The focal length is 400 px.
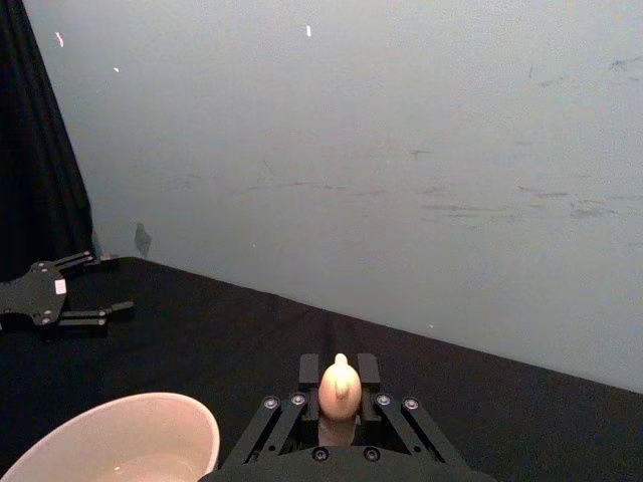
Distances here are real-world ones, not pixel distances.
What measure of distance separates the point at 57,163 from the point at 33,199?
0.323 ft

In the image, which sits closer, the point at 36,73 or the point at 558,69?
the point at 558,69

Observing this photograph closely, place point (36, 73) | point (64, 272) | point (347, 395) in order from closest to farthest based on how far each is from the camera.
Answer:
point (347, 395), point (64, 272), point (36, 73)

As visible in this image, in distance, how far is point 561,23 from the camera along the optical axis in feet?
1.03

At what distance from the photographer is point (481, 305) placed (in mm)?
428

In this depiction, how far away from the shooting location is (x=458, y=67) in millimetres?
370

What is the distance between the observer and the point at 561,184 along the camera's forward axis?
348mm

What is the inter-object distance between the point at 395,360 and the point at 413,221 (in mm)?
156

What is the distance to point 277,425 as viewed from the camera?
0.12 metres

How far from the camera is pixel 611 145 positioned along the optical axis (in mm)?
319

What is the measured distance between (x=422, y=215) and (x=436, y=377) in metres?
0.17

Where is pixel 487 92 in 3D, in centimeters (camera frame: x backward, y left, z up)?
(-36.2, -15.5, 13.7)

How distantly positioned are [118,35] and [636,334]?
81.9cm

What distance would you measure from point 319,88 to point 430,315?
0.30 metres

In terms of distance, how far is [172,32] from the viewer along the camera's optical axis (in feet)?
1.91

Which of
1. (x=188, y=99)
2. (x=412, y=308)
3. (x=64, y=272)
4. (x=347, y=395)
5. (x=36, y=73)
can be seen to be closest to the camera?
(x=347, y=395)

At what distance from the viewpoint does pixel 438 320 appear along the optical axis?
0.47 metres

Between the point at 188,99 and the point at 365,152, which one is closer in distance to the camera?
the point at 365,152

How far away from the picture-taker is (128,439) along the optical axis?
0.965 feet

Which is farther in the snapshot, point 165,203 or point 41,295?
point 165,203

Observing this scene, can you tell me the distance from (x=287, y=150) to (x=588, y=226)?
34.7 cm

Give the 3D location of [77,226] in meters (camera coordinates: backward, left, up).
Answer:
(-0.911, 0.561, 0.034)

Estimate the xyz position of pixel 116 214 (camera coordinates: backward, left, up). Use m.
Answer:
(-0.857, 0.443, 0.059)
